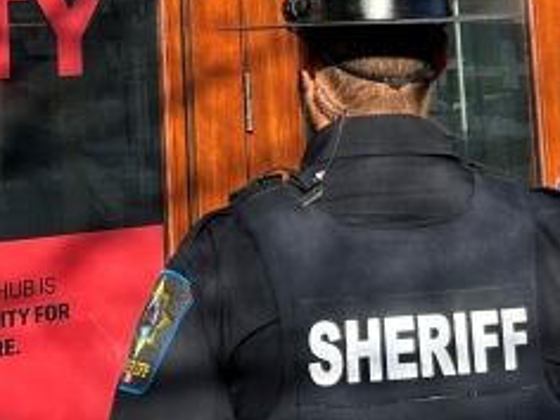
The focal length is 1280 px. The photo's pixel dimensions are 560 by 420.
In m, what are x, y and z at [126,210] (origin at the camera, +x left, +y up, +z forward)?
(0.35, 0.00, 2.96)

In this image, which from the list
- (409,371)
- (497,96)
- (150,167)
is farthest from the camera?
(497,96)

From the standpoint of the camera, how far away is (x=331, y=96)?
5.88 feet

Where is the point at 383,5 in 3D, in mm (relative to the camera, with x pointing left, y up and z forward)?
(-141, 279, 1744)

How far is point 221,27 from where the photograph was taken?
3.03 metres

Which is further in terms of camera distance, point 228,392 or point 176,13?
point 176,13

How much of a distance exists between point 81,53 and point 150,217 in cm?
41

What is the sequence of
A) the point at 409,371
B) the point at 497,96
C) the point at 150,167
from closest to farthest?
the point at 409,371 → the point at 150,167 → the point at 497,96

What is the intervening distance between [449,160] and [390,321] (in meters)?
0.25

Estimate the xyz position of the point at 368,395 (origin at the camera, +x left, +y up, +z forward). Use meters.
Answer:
(-0.11, -0.24, 1.66)

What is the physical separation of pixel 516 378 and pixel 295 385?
0.30 metres

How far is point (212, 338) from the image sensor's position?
5.43ft

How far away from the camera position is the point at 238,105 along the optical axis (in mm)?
3063

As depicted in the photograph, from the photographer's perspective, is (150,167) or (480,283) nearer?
(480,283)

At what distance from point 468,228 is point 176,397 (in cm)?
45

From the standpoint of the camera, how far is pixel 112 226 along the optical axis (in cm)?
294

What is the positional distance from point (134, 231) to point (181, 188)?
150 mm

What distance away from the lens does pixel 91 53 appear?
2923 mm

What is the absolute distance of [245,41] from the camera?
3.08 m

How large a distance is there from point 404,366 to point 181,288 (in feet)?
1.00

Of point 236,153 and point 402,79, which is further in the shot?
point 236,153

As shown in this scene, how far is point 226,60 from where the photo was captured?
3.05 metres

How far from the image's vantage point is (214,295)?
65.5 inches
